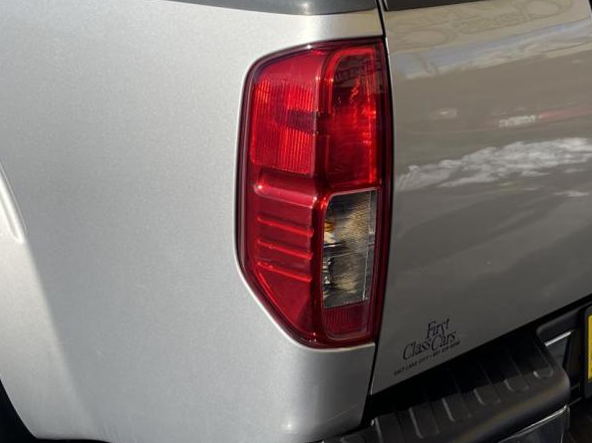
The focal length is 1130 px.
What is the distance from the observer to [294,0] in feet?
5.58

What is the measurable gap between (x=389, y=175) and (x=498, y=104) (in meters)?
0.27

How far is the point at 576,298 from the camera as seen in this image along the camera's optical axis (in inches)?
91.8

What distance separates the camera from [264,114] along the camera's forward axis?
68.4 inches

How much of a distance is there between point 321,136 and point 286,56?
0.13 meters

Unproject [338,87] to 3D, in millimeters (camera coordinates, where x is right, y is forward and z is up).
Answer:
(63, 1717, 204)

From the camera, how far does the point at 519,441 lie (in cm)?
204

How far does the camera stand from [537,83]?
2017mm

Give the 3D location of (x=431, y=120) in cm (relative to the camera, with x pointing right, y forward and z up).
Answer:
(21, 183, 16)

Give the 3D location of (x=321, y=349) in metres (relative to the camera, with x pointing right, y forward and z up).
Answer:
(0.04, 1.81, -0.20)

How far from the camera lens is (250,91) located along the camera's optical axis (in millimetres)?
1739

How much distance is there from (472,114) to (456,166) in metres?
0.09

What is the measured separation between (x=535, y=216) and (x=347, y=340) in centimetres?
48

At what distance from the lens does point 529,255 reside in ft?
7.00

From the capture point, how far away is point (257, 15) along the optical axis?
173 cm

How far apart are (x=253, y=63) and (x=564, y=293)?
877 mm

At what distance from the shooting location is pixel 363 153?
1.76 metres
